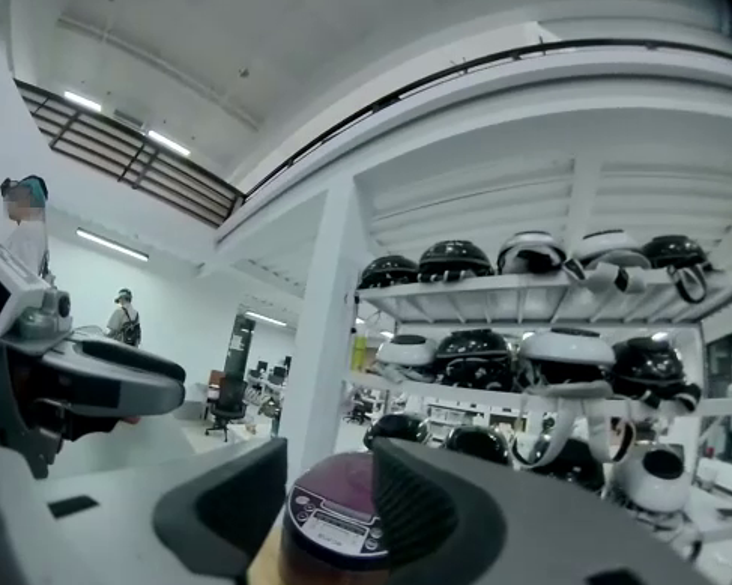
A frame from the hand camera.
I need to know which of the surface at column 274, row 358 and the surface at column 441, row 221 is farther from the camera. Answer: the surface at column 274, row 358
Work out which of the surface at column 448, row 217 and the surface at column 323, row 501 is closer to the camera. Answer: the surface at column 323, row 501
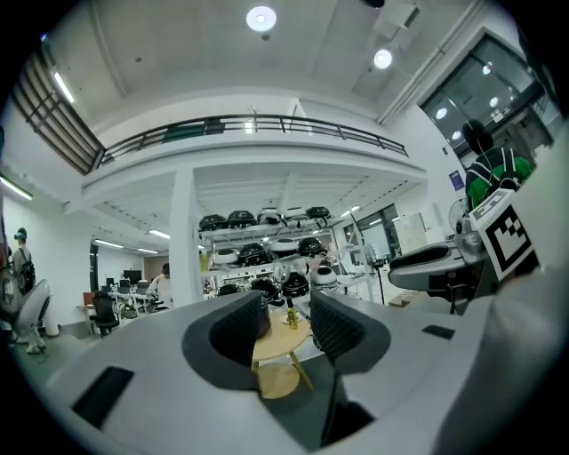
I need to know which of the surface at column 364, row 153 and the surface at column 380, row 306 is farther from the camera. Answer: the surface at column 364, row 153
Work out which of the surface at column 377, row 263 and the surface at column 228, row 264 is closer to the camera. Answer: the surface at column 228, row 264
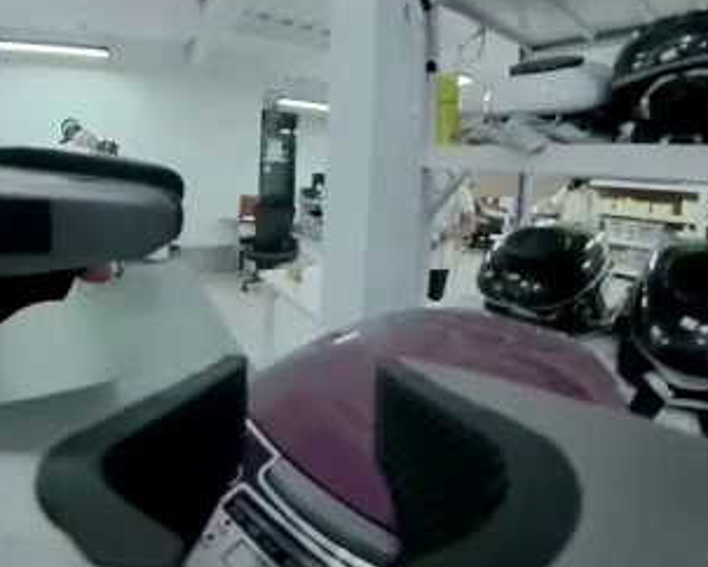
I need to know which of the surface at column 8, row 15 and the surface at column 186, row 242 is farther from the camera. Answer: the surface at column 186, row 242
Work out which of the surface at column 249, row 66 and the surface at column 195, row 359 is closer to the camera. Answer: the surface at column 195, row 359
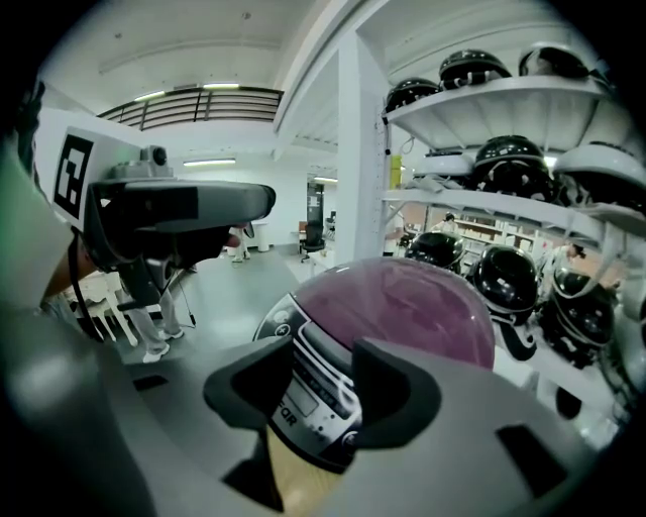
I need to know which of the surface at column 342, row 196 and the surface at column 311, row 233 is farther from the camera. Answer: the surface at column 311, row 233
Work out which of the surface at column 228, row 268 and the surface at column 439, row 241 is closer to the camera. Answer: the surface at column 439, row 241
